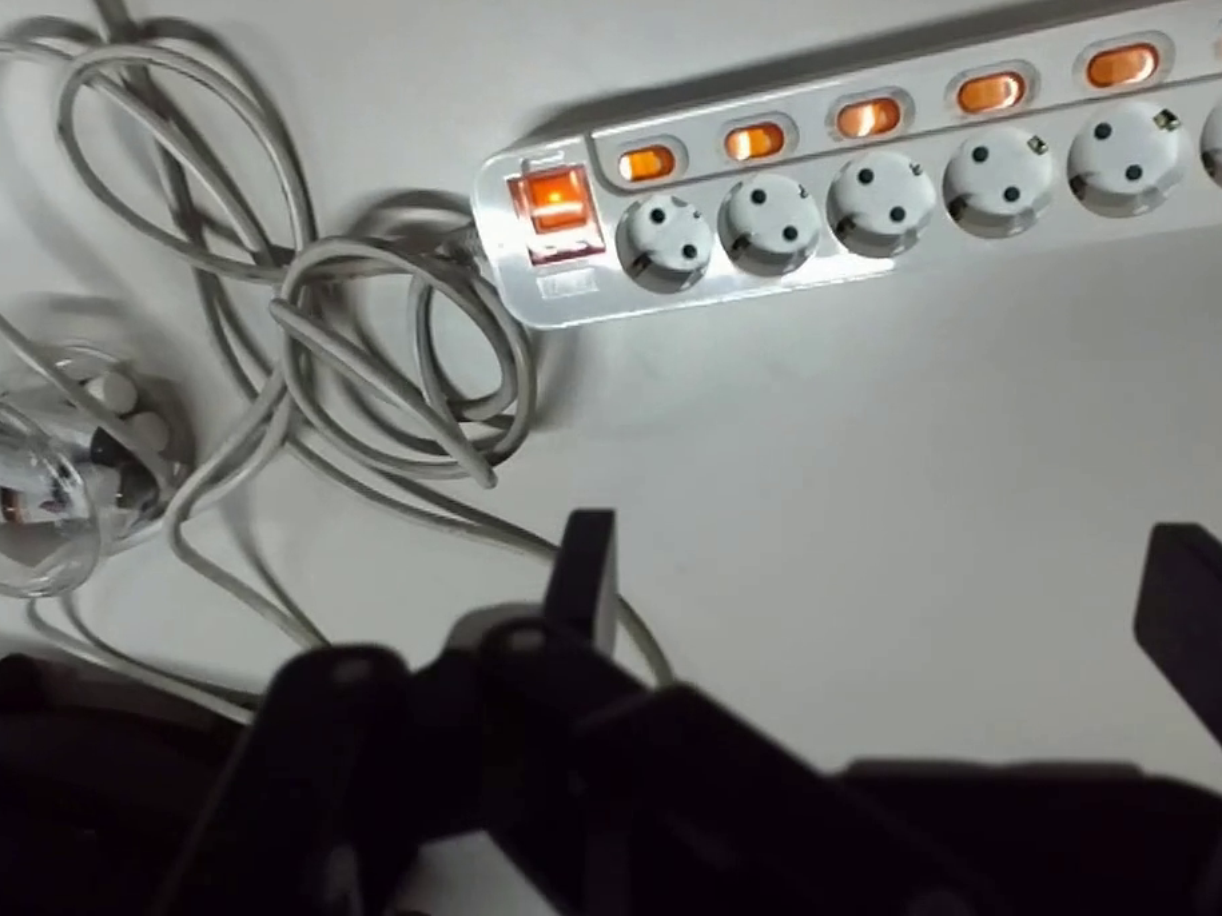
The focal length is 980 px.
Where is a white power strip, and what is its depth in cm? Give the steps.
Location: (1167, 116)
Edges: (909, 59), (954, 268)
Size in pixels = √((954 − 909)² + (268 − 59)²) = 214 px
Real size ≈ 7.6 cm
Depth = focal length × real size ÷ size in pixels = 980 × 7.6 ÷ 214 = 34.8 cm
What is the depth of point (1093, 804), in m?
0.093
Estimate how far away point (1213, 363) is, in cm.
40.5
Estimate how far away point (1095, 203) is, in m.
0.354
